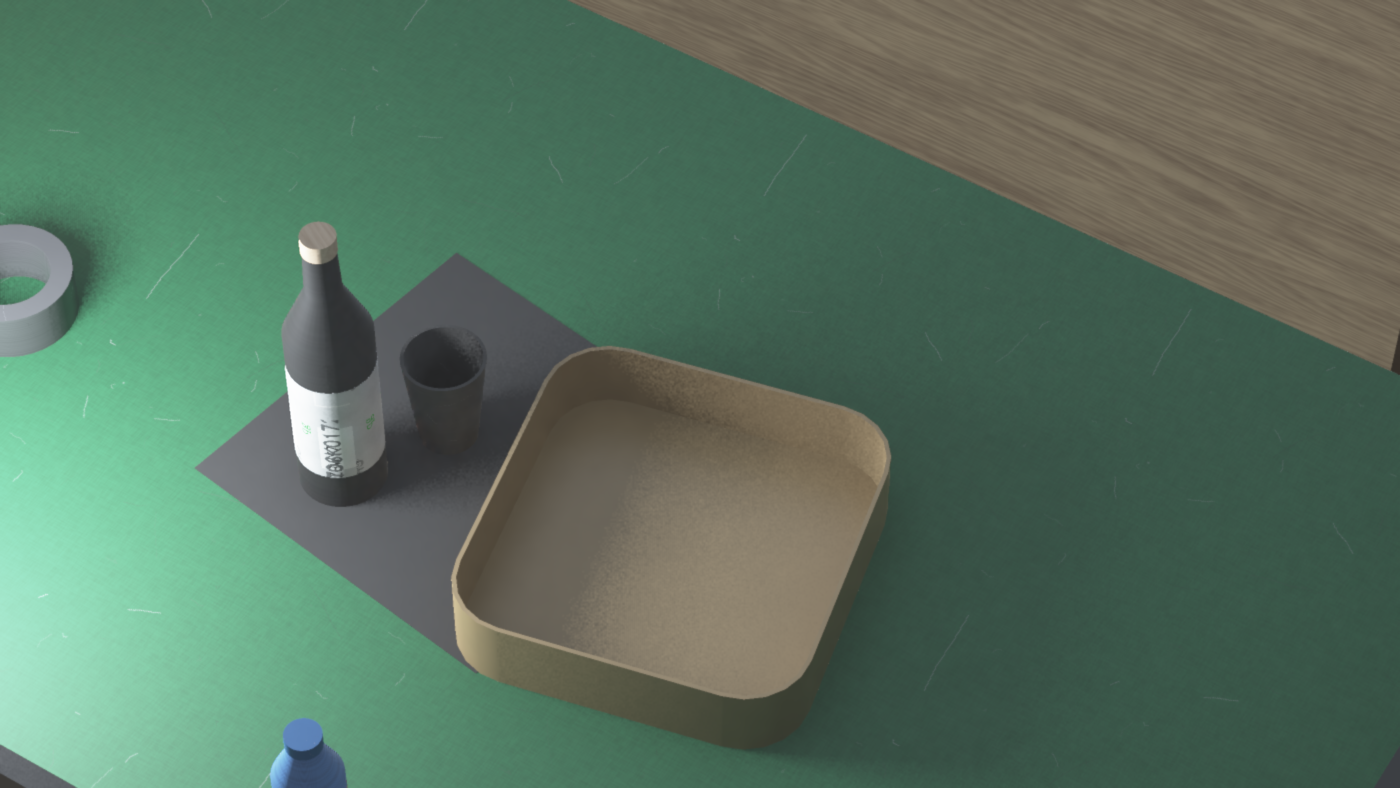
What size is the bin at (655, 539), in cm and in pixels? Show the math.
True span: about 31.7 cm
Opposite edges: (490, 491), (854, 597)
Apparent span = sqrt((854 - 490)^2 + (597 - 491)^2) = 379 px
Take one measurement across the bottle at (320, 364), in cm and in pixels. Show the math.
True span: about 7.5 cm
Opposite edges: (286, 368), (377, 359)
Apparent span = sqrt((377 - 286)^2 + (368 - 359)^2) = 91 px
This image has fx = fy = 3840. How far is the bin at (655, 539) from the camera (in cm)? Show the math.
Distance = focal length * true span / apparent span = 3840 * 31.7 / 379 = 321.2 cm
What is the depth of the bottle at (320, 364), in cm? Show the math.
Distance = focal length * true span / apparent span = 3840 * 7.5 / 91 = 316.5 cm
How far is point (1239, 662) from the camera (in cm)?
315.6
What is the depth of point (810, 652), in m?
3.074
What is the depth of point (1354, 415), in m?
3.325
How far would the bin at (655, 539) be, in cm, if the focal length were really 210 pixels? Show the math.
Distance = focal length * true span / apparent span = 210 * 31.7 / 379 = 17.6 cm
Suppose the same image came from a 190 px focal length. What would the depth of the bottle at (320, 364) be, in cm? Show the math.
Distance = focal length * true span / apparent span = 190 * 7.5 / 91 = 15.7 cm
